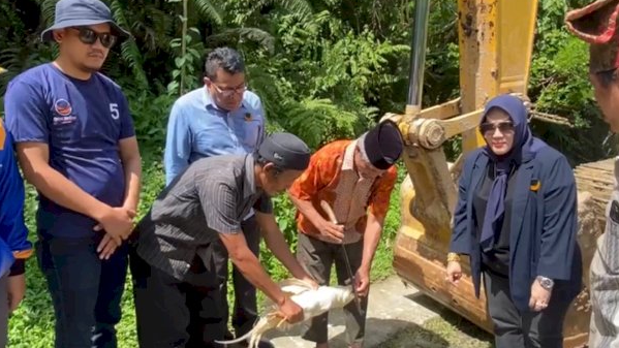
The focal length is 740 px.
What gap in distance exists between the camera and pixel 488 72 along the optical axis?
137 inches

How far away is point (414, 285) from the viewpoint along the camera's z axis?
4084mm

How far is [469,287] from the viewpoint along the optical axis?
143 inches

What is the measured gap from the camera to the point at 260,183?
7.52 feet

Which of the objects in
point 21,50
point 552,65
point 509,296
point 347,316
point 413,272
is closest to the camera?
point 509,296

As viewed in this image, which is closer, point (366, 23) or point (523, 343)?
point (523, 343)

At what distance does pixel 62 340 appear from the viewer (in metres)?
2.28

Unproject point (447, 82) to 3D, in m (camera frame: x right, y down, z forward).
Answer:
(1.49, -0.99, 7.91)

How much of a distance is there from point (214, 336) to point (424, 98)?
5.70 metres

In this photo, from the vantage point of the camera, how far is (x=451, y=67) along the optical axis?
7733 mm

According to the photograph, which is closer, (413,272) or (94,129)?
(94,129)

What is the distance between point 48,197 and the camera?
2136mm

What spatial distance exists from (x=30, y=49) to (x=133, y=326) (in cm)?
313

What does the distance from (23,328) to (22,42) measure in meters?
3.26

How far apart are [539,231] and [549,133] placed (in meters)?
5.27

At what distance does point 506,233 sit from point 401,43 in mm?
5483

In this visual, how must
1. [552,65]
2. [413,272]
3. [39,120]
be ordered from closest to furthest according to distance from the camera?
[39,120]
[413,272]
[552,65]

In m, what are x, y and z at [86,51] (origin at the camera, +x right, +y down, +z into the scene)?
(-0.65, -0.36, 2.16)

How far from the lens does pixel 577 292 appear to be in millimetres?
2702

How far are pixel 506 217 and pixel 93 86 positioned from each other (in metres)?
1.46

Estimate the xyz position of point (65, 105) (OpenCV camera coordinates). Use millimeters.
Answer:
(-706, -197, 2133)

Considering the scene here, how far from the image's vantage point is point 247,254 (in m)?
2.30

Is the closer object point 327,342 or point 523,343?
point 523,343
